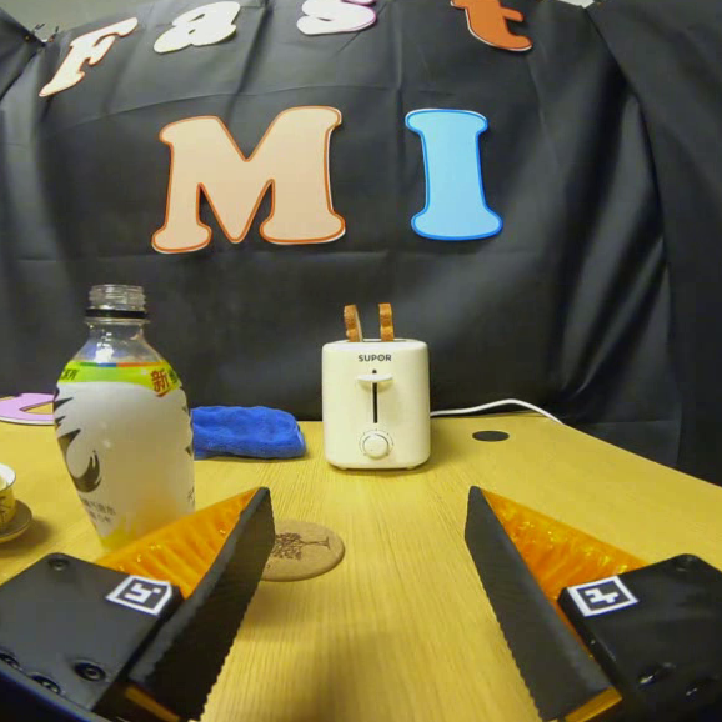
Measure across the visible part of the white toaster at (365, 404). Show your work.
Physical size ≈ 13.1 cm
Edge pixels: (322, 404), (429, 404)
Size in the image = 429 - 322 = 107 px
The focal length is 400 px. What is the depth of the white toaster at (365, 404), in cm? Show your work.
Depth = focal length * physical size / size in the image = 400 * 13.1 / 107 = 49.0 cm
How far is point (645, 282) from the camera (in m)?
0.733
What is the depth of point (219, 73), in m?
0.703
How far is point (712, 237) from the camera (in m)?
0.597
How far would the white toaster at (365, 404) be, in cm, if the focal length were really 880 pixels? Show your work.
Depth = focal length * physical size / size in the image = 880 * 13.1 / 107 = 107.7 cm
